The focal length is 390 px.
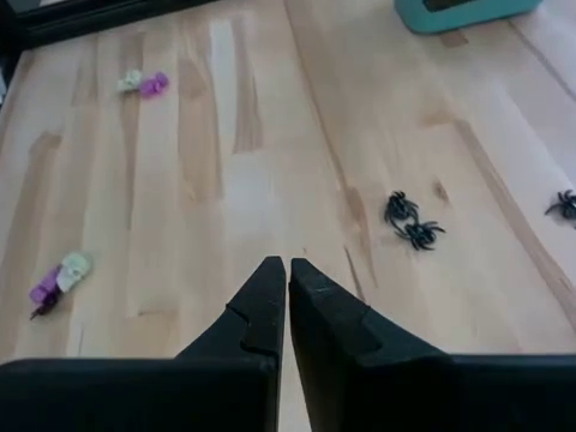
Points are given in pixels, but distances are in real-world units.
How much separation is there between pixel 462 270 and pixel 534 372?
262mm

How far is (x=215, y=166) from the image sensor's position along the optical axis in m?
0.357

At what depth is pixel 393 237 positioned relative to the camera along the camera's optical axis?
0.980 feet

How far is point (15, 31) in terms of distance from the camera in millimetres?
493

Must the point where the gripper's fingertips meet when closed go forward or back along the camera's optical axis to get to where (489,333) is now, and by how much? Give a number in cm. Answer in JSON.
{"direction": "forward", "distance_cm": 14.6}

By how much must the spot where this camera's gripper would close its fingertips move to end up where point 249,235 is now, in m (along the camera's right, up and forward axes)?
(-0.033, 0.002, 0.204)

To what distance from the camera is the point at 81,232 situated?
0.335 metres

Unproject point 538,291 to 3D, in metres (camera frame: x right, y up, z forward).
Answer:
(0.162, -0.049, 0.267)

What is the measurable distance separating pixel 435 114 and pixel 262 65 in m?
0.189

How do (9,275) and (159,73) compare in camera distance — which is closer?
(9,275)

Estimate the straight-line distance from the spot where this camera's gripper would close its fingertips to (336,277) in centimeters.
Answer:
18.2

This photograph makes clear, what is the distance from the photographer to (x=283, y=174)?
13.47 inches

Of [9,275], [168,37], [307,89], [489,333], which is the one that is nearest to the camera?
[489,333]

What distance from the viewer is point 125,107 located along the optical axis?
0.420 meters

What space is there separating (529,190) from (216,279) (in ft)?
0.806

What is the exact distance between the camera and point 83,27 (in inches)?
20.08

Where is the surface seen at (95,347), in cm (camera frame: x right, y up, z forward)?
(-14.4, -9.8, 27.7)

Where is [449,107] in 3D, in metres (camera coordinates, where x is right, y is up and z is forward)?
(0.144, 0.098, 0.361)

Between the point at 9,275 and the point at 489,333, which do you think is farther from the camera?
the point at 9,275

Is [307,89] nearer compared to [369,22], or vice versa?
[307,89]

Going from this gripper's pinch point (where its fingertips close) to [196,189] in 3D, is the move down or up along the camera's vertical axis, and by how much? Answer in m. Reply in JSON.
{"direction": "up", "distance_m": 0.042}

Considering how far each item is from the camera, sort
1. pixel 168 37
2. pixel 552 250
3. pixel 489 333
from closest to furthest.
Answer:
pixel 489 333 < pixel 552 250 < pixel 168 37

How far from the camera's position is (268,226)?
1.038ft

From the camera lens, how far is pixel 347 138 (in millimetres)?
355

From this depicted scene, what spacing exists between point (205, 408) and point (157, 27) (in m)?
0.564

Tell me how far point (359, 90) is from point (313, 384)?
34.9cm

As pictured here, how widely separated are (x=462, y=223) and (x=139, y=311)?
25.1 centimetres
